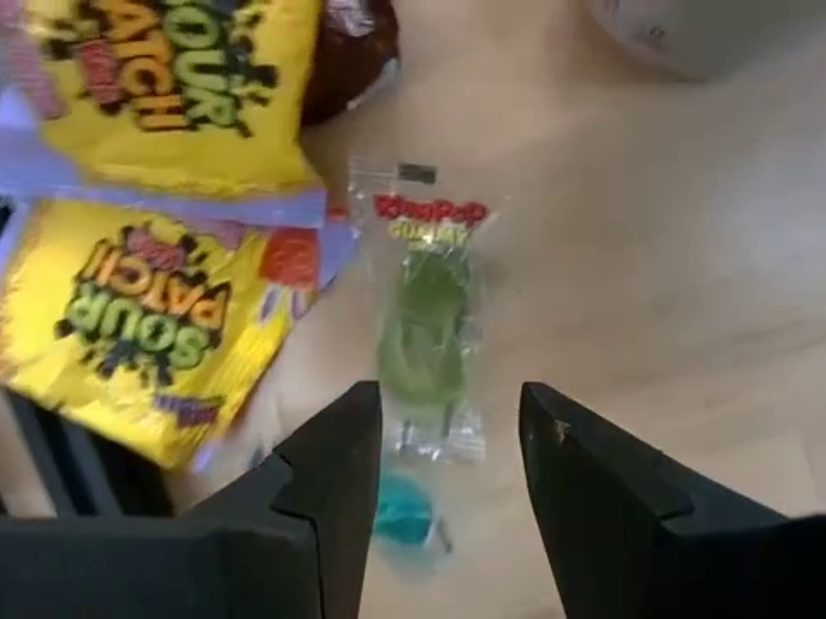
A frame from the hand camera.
Q1. Do you know how far the fingertips are from the yellow packet at pixel (148, 310)?
A: 0.084 metres
B: 0.052 metres
A1. A: 0.084 metres

